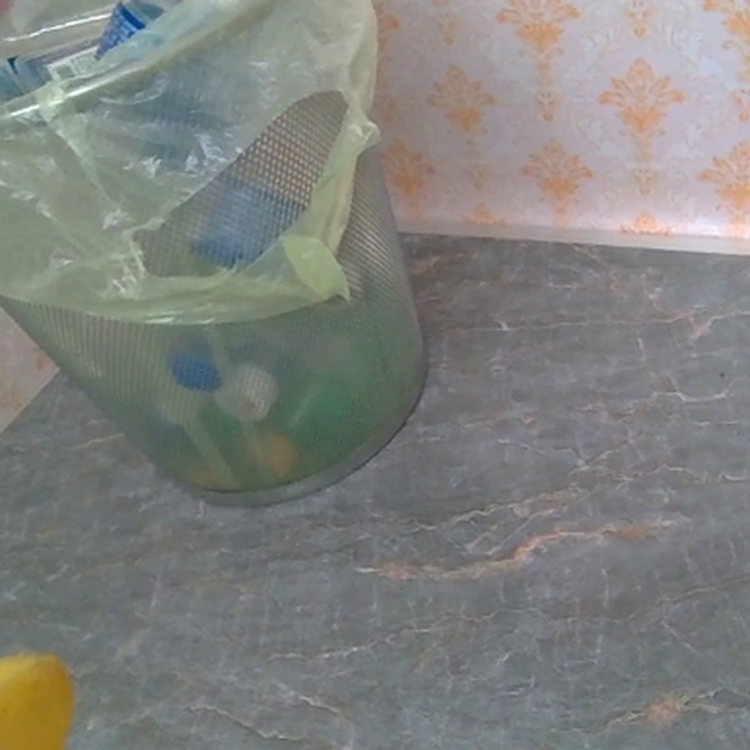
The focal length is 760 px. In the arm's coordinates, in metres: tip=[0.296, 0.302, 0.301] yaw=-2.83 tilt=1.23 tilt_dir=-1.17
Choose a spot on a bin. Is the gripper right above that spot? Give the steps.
Bin: at (224, 387)
Spot straight below the gripper: below the picture
Gap right in the picture ≈ -0.167 m
Gap up in the picture ≈ 0.250 m
Picture right, in the arm's axes = (cos(yaw), sin(yaw)) = (cos(-2.83), sin(-2.83)) = (-0.952, -0.307)
Picture up, in the arm's axes = (-sin(yaw), cos(yaw)) = (0.307, -0.952)
Move = gap right × picture right + gap up × picture up = -0.167 × (-0.952, -0.307) + 0.250 × (0.307, -0.952) = (0.236, -0.187) m
New position = tip + move = (0.296, 0.302) + (0.236, -0.187) = (0.532, 0.115) m
Distance to move = √(0.236² + (-0.187)²) = 0.301 m
Lined up (within 0.02 m)? 0.301 ≥ 0.02, so no
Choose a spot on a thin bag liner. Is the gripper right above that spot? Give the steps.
Thin bag liner: at (158, 204)
Spot straight below the gripper: below the picture
Gap right in the picture ≈ -0.127 m
Gap up in the picture ≈ 0.221 m
Picture right, in the arm's axes = (cos(yaw), sin(yaw)) = (cos(-2.83), sin(-2.83)) = (-0.952, -0.307)
Picture up, in the arm's axes = (-sin(yaw), cos(yaw)) = (0.307, -0.952)
Move = gap right × picture right + gap up × picture up = -0.127 × (-0.952, -0.307) + 0.221 × (0.307, -0.952) = (0.189, -0.171) m
New position = tip + move = (0.296, 0.302) + (0.189, -0.171) = (0.485, 0.131) m
Distance to move = √(0.189² + (-0.171)²) = 0.255 m
Lined up (within 0.02 m)? 0.255 ≥ 0.02, so no
